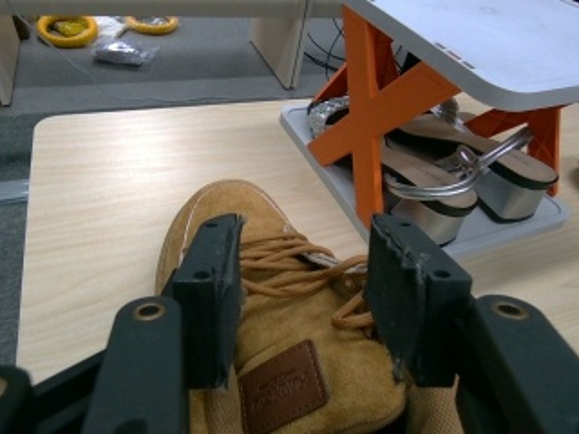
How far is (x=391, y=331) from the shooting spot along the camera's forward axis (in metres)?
0.09

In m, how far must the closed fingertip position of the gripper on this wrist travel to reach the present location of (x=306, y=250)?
0.10

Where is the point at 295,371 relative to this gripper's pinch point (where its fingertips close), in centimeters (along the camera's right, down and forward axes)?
(-0.2, 5.7, 4.9)

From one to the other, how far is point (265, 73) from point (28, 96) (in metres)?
1.02

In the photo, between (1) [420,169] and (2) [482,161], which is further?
(1) [420,169]

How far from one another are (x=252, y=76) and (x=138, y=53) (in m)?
0.53

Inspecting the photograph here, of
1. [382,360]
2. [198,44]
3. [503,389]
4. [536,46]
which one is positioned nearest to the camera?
[503,389]

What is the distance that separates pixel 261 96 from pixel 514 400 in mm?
1796

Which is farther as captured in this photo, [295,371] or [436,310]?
[295,371]

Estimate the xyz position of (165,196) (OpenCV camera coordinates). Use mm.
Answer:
(-114, -19, 358)

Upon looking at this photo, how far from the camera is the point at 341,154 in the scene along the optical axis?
0.37m

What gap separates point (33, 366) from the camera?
0.24 metres

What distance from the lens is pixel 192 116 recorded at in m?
0.46

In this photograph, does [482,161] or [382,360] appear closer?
[382,360]

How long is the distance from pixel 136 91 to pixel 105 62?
28.7 centimetres

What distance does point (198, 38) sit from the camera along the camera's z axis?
2064 millimetres

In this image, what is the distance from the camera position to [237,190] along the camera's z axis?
28.5 centimetres

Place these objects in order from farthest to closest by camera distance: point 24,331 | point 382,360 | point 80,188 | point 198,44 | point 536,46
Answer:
point 198,44 > point 80,188 > point 536,46 > point 24,331 > point 382,360

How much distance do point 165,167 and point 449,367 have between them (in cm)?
35.5

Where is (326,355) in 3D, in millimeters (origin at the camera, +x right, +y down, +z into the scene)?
(15, 57, 163)

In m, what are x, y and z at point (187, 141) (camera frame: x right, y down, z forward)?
(-0.111, -0.081, 0.421)

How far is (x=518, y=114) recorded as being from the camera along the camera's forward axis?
1.480ft

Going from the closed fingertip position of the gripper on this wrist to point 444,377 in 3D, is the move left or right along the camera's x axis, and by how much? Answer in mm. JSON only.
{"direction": "right", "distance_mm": 25}

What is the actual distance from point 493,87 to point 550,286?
0.23 metres

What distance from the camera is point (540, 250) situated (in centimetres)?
39.3

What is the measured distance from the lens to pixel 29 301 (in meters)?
0.27

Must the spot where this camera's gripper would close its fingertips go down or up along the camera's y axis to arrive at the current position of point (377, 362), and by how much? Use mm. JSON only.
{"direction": "down", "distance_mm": 49}
